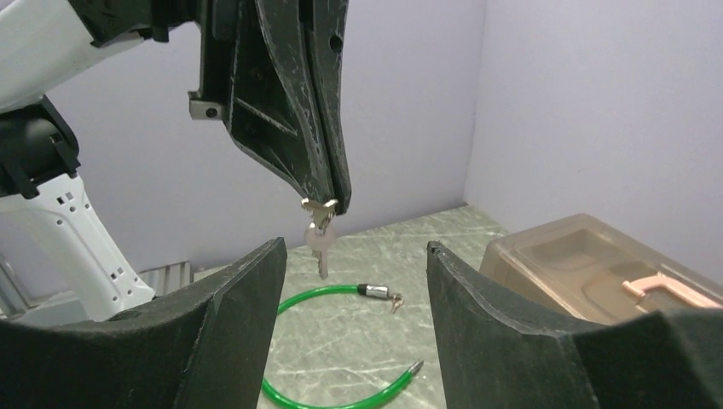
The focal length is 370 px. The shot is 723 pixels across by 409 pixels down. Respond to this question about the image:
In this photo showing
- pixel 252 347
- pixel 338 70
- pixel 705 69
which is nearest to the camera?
pixel 252 347

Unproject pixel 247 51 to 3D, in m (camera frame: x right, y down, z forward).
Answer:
(-0.059, -0.074, 0.180)

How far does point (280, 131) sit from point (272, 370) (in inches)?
19.48

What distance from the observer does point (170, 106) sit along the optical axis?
65.4cm

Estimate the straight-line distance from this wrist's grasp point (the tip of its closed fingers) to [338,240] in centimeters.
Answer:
72.7

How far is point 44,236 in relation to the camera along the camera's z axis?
1.277ft

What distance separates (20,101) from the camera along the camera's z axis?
1.085ft

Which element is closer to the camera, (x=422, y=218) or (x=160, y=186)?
(x=160, y=186)

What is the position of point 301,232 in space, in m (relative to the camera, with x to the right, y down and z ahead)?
(-0.158, 0.070, 0.878)

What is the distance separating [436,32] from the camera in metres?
0.79

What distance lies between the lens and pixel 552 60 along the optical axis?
0.69m

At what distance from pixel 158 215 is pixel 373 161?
0.47 metres

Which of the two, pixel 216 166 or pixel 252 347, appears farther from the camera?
pixel 216 166

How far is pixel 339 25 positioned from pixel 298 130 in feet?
0.19

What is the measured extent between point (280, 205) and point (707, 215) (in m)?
0.74

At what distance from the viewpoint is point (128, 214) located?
0.71m

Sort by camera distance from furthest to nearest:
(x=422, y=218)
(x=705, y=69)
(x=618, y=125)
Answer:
1. (x=422, y=218)
2. (x=618, y=125)
3. (x=705, y=69)

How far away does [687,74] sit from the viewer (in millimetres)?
500

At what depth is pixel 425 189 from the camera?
0.97m

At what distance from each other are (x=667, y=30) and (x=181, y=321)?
68.8 cm

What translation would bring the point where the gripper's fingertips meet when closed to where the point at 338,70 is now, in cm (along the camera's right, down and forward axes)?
(-0.8, -8.3, 3.0)

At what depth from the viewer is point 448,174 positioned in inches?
38.60

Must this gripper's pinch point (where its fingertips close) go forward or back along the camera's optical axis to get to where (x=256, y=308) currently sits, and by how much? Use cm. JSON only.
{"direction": "back", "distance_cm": 3.8}

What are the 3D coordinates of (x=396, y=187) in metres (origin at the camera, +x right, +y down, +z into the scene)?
(0.070, -0.037, 0.930)

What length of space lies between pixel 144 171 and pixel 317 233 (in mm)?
651

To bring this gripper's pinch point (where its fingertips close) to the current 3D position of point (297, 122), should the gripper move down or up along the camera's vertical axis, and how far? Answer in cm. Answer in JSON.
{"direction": "up", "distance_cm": 5.6}

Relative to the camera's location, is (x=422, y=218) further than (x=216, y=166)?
Yes
